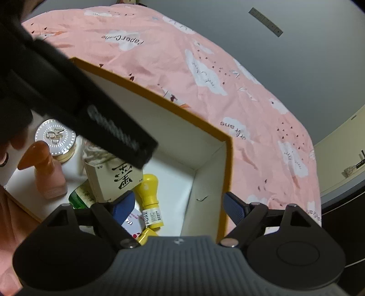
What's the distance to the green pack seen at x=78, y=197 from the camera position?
18.9 cm.
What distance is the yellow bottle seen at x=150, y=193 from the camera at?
24.1 cm.
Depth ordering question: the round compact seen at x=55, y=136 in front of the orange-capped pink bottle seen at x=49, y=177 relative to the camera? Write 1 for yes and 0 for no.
0
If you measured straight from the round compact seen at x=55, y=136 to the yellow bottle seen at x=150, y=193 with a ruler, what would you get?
17.4 cm.
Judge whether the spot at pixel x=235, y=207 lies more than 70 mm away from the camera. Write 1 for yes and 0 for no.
1
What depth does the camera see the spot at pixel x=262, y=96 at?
88.0 cm.
